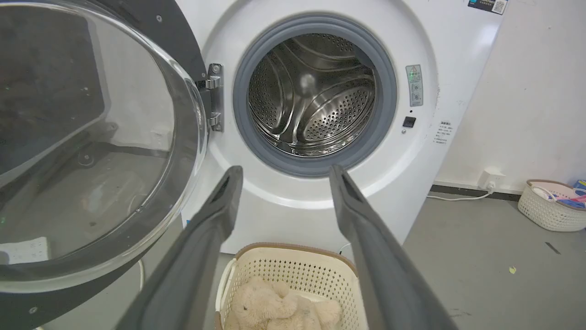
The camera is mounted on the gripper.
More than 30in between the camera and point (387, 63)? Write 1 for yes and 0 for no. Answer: 0
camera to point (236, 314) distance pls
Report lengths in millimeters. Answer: It's 457mm away.
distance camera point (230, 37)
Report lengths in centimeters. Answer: Somewhere near 42.0cm.
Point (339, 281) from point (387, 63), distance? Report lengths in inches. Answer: They're about 19.9in apart.
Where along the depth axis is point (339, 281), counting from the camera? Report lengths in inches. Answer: Roughly 21.7in.
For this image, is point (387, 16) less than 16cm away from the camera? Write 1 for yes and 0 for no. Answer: 0
